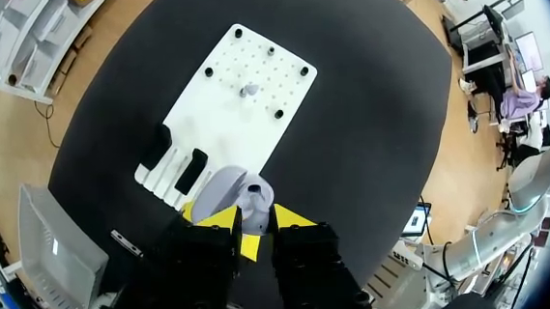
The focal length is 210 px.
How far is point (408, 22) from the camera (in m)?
0.356
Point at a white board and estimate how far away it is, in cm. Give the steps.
Position in the image: (237, 129)
Edges: (180, 96), (270, 154)
Apparent size = sqrt((270 - 180)^2 + (154 - 96)^2) = 107 px
Physical size ≈ 15.8 cm
Distance = focal length * physical size / apparent size = 210 * 15.8 / 107 = 31.0 cm
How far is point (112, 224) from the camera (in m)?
0.258
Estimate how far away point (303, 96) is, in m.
0.302
